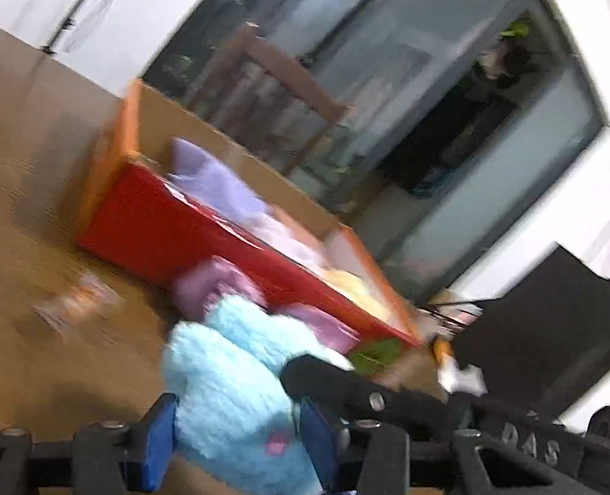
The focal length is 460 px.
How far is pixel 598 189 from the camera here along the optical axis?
108.22 inches

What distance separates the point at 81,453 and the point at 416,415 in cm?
11.1

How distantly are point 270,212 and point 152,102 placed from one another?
0.611ft

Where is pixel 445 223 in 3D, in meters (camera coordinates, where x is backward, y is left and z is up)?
(-2.729, -0.864, 0.159)

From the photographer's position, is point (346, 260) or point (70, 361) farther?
point (346, 260)

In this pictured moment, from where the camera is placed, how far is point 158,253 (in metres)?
0.288

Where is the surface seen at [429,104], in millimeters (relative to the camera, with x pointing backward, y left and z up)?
(-2242, -655, 744)

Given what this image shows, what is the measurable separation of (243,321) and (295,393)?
38mm

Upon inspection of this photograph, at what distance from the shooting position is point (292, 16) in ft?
6.189

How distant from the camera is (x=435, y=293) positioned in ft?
9.727

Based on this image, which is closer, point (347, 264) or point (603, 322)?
point (347, 264)

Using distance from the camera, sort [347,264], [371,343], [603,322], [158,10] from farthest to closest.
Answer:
[158,10]
[603,322]
[347,264]
[371,343]

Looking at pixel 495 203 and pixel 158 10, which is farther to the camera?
pixel 495 203

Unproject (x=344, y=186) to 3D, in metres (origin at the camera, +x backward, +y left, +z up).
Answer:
(-2.371, -0.206, 0.318)

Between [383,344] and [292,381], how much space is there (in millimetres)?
270

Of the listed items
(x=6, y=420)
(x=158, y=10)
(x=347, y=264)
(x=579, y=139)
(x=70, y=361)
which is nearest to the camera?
(x=6, y=420)

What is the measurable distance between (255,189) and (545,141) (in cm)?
267.9

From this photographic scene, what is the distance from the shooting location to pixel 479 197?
8.781ft

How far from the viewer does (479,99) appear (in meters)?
3.010

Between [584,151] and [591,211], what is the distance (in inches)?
17.40

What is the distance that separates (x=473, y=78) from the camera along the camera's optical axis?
2.978m

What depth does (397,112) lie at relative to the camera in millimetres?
2256

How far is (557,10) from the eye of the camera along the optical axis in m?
2.038
